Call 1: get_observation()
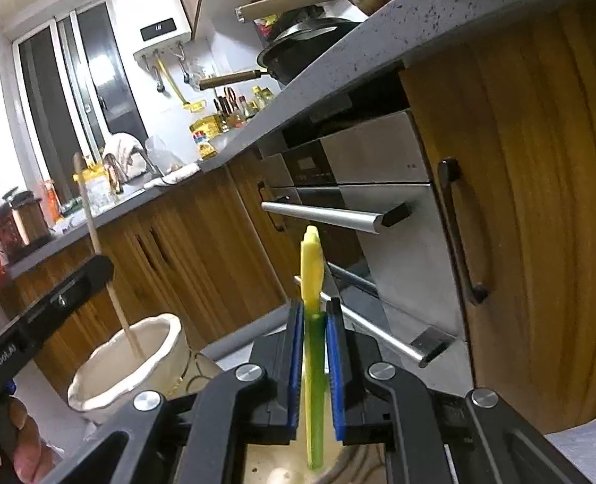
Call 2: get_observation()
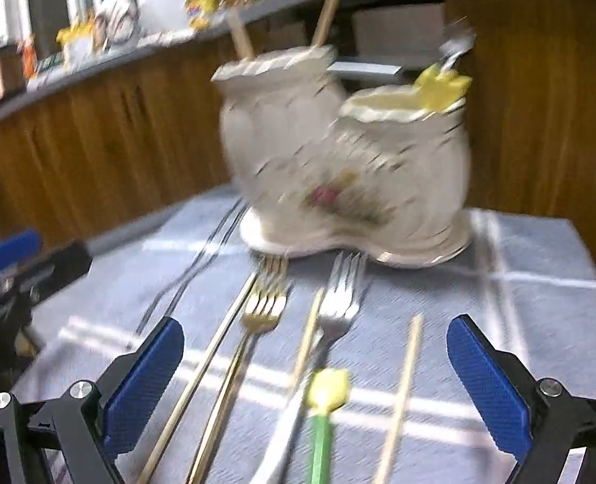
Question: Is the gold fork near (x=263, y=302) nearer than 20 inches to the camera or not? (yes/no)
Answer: yes

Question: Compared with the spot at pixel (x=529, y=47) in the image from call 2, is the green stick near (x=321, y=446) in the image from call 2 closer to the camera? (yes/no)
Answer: yes

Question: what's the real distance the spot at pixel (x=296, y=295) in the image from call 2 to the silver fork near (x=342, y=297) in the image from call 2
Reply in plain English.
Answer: Straight line: 1.3 inches.

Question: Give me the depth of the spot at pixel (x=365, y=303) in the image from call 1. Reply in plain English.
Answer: Its depth is about 23.9 inches.

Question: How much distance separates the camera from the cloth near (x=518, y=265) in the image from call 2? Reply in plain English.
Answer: 8.3 inches, roughly.

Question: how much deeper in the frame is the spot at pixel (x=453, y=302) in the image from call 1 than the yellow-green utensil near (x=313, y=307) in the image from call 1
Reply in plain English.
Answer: Approximately 9.1 inches.

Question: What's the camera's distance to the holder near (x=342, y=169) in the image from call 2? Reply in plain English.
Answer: Its depth is about 7.7 inches.

